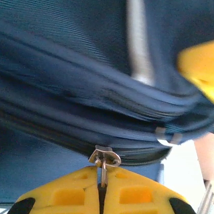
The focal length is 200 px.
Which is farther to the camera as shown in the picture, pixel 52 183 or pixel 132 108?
pixel 132 108

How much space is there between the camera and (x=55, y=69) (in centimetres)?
8.1

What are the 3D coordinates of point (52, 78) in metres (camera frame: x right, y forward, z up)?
(-0.023, 0.083, 0.012)

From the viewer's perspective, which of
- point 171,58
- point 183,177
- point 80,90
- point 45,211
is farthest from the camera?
point 183,177

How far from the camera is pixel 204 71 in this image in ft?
0.382

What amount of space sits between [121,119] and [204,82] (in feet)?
0.190

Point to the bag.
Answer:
(33, 55)

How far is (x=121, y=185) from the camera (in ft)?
0.240

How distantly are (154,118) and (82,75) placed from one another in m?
0.041

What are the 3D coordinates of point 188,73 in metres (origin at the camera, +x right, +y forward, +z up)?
(0.048, 0.120, 0.020)

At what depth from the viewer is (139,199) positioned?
0.073 metres

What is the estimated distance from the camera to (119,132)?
0.093 meters

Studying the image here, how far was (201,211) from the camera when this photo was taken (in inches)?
22.75

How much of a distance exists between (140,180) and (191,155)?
0.574 metres

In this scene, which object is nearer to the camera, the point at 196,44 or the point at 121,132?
the point at 121,132

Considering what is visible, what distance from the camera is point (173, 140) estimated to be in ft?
0.346

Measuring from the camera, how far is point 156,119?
10.1cm

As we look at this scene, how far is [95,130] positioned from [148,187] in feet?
0.105
